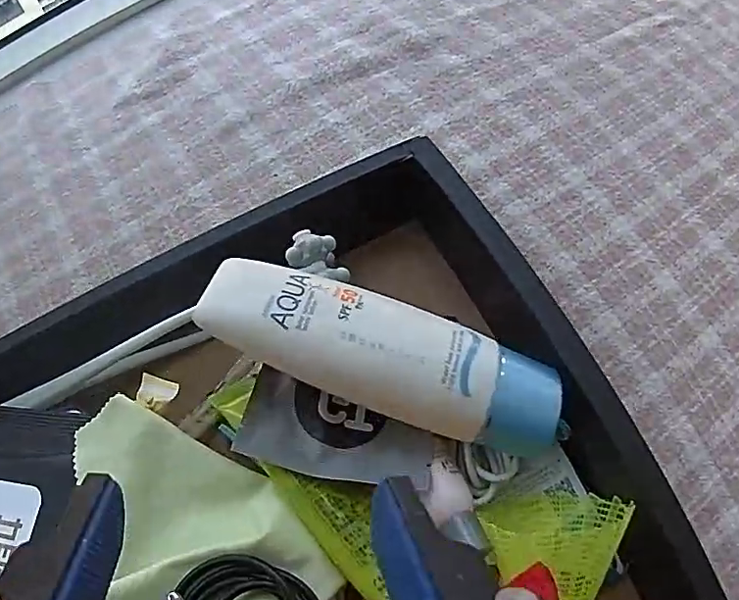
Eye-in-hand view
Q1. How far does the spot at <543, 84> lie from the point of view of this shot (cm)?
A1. Close to 36.8cm.

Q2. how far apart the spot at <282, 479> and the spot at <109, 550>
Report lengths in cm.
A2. Best guess: 11.9cm.

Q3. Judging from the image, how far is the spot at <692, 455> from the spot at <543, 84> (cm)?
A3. About 24.3cm, straight-line.

